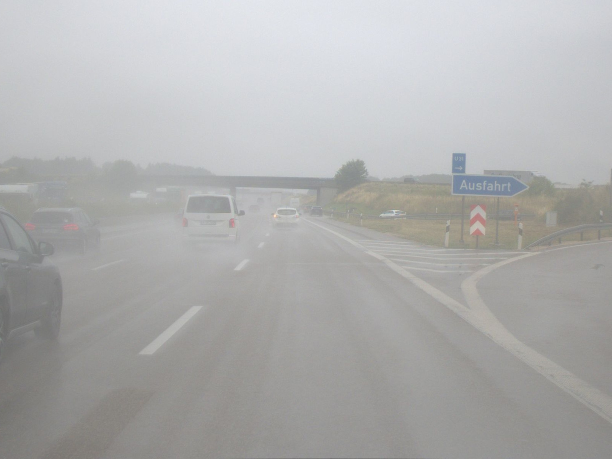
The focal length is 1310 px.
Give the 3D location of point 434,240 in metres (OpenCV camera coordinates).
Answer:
(5.73, 0.47, 58.54)

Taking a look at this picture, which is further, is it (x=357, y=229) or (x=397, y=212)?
(x=357, y=229)

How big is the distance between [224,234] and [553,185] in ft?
65.8

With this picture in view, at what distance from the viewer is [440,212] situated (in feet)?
170

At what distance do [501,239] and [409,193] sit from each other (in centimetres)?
792

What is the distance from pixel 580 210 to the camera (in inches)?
2284

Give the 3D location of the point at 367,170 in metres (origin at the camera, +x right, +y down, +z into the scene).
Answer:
(2.73, -2.61, 58.74)

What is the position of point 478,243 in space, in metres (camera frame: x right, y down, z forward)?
(6.82, 0.57, 51.82)

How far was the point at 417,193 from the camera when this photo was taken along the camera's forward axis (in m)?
58.6

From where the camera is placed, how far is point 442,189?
58.5m

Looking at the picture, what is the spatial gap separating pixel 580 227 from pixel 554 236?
682 centimetres

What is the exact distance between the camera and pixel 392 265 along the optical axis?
58552 mm

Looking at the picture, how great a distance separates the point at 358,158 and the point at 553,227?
35.8 ft

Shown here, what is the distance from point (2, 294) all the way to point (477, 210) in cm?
4255

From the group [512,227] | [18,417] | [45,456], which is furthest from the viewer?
[512,227]

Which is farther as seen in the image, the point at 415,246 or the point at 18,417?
the point at 415,246

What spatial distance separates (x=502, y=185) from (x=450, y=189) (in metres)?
2.30

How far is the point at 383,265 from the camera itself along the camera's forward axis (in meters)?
58.7

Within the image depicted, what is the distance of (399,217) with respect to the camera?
2311 inches

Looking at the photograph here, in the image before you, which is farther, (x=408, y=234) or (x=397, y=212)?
(x=408, y=234)

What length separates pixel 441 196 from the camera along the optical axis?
58.5 meters

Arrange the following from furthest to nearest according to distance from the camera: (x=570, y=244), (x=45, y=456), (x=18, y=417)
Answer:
(x=570, y=244) → (x=18, y=417) → (x=45, y=456)

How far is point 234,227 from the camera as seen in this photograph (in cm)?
4349
